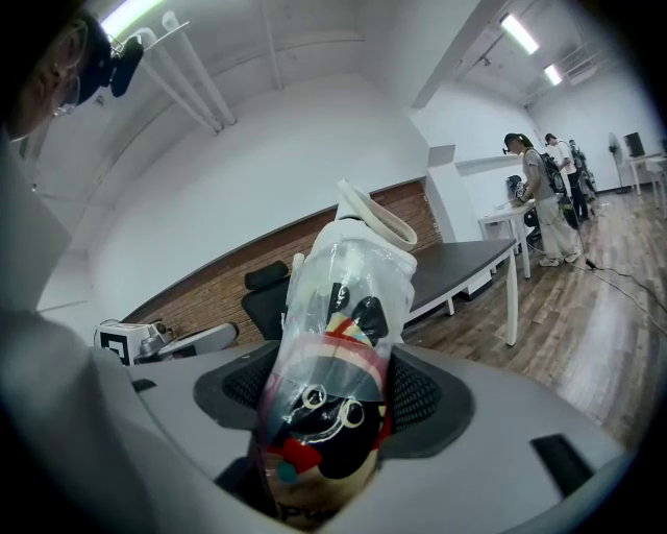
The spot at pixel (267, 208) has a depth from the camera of 130 centimetres.
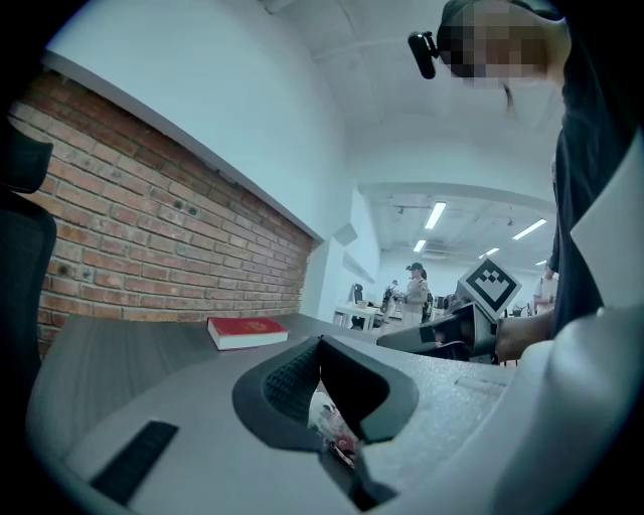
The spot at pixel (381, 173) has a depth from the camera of 148 centimetres.
